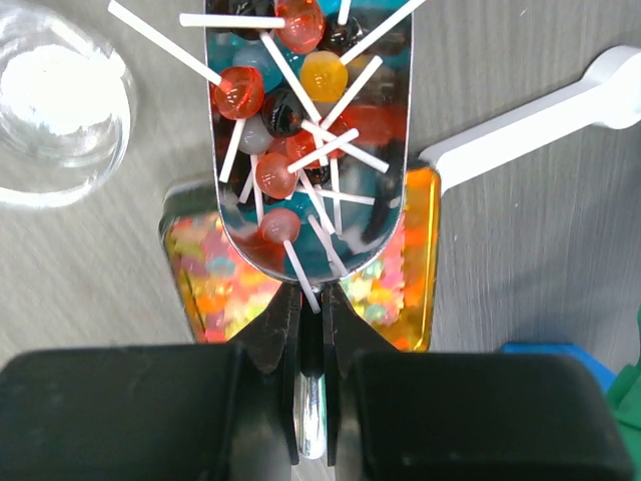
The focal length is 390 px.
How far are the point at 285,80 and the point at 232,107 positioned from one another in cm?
2.0

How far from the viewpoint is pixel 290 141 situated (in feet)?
0.433

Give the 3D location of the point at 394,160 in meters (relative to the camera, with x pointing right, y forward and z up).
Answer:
(0.024, 0.133, 0.027)

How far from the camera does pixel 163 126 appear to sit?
231mm

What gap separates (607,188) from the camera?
37.5cm

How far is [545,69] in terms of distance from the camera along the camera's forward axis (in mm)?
294

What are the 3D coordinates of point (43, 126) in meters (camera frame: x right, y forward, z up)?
(-0.153, 0.213, 0.062)

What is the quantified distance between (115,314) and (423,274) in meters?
0.226

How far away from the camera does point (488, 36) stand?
10.54 inches

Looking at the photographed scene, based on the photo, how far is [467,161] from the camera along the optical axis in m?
0.286

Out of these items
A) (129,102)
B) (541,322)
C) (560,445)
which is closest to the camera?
(560,445)

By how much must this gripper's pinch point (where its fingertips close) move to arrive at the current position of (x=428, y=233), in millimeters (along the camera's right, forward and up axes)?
(77, 125, 22)

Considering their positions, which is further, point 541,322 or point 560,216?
point 541,322

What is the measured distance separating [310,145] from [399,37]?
4.3cm

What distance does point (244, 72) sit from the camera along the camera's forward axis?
12.0cm

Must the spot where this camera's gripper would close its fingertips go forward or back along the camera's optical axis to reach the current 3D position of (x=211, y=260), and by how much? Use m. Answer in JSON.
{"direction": "forward", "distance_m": 0.114}

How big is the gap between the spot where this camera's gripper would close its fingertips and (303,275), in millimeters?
21

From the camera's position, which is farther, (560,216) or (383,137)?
(560,216)

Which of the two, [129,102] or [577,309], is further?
[577,309]

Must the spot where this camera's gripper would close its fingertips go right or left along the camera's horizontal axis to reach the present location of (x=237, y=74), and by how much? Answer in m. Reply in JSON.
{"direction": "left", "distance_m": 0.023}

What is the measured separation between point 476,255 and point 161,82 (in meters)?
0.292

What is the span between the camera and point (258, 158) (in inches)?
5.28

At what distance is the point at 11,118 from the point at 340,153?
18.9cm

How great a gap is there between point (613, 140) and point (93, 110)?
411mm

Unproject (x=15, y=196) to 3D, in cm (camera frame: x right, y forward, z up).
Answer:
(-17.5, 22.2, 2.5)

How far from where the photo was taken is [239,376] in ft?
0.134

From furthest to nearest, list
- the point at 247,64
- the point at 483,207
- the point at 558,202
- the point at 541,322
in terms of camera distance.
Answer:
the point at 541,322 → the point at 558,202 → the point at 483,207 → the point at 247,64
